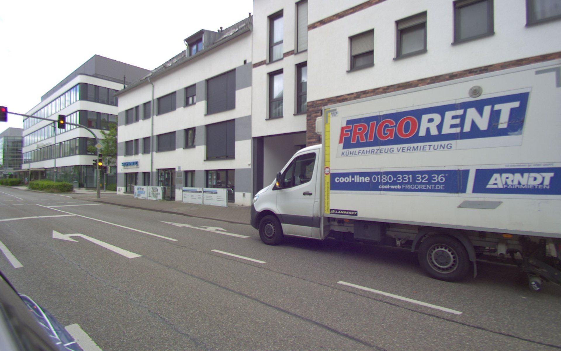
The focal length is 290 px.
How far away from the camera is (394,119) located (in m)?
4.83

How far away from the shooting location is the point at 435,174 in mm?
4408

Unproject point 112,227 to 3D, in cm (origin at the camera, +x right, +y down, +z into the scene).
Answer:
(-521, 162, 928)

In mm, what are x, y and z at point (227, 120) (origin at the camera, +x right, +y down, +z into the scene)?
(-2770, -3022, 16633)

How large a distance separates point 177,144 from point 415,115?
59.5 ft

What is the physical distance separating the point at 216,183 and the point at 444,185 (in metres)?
14.5

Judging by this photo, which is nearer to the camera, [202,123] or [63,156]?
[202,123]

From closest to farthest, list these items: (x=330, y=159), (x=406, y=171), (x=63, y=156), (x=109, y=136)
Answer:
(x=406, y=171) → (x=330, y=159) → (x=109, y=136) → (x=63, y=156)

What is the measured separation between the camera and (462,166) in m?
4.17

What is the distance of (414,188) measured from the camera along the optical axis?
181 inches

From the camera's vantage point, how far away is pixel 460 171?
423 centimetres

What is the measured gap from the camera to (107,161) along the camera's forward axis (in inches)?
1465

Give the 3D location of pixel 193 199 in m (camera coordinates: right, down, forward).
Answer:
(-4.78, 1.43, 16.81)

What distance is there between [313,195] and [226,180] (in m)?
11.5

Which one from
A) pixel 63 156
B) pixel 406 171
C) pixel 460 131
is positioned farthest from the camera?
pixel 63 156

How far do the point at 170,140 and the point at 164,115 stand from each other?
195cm

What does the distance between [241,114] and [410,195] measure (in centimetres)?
1240

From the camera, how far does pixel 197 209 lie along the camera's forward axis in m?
14.6

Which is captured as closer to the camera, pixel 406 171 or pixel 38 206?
pixel 406 171

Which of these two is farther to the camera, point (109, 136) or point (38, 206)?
point (109, 136)

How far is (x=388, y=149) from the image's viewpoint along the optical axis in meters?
4.89

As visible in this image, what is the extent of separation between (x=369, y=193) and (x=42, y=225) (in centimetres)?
1030

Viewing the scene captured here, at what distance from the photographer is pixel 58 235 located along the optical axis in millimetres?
7711
